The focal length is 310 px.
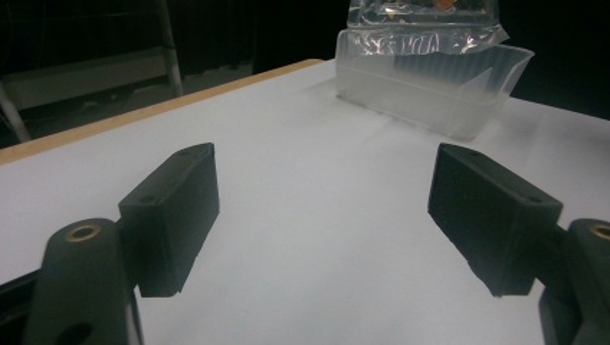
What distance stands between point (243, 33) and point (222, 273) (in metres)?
2.65

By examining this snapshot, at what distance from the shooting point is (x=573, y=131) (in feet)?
1.43

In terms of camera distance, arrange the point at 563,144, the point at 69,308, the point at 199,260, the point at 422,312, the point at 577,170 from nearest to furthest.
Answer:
the point at 69,308
the point at 422,312
the point at 199,260
the point at 577,170
the point at 563,144

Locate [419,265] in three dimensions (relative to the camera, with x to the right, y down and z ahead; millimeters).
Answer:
(83, 67, 226)

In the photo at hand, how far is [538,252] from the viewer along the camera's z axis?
0.243 feet

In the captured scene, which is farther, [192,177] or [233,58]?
[233,58]

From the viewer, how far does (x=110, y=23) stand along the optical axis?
158.1 centimetres

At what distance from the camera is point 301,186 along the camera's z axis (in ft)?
0.97

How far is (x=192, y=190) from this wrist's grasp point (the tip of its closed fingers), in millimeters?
43

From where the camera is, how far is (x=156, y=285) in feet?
0.25

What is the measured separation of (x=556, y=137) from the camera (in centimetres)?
41.6

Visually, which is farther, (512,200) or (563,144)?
(563,144)

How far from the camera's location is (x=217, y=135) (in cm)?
36.5

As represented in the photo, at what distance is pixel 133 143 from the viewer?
34.1 cm

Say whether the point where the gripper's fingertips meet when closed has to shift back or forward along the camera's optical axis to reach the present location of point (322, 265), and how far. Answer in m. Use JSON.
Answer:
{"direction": "forward", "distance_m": 0.113}

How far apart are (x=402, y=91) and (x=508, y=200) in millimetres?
357

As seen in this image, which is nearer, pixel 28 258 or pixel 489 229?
pixel 489 229

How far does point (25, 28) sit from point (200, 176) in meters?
1.86

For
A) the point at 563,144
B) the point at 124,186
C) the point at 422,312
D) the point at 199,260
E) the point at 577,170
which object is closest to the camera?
the point at 422,312

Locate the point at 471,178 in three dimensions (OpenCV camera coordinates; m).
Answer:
(0.047, 0.002, 0.087)

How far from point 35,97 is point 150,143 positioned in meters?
1.43

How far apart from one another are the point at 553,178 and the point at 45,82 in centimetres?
176.3

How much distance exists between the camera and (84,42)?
1541 mm

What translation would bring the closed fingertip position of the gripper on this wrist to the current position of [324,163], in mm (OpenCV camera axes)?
(16, -5, 223)

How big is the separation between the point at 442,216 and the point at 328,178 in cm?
20.8

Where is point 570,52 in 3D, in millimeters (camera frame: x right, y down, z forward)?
(464, -211, 543)

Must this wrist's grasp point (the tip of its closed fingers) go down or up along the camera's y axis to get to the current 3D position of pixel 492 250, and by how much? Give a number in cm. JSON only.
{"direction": "down", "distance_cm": 2.5}
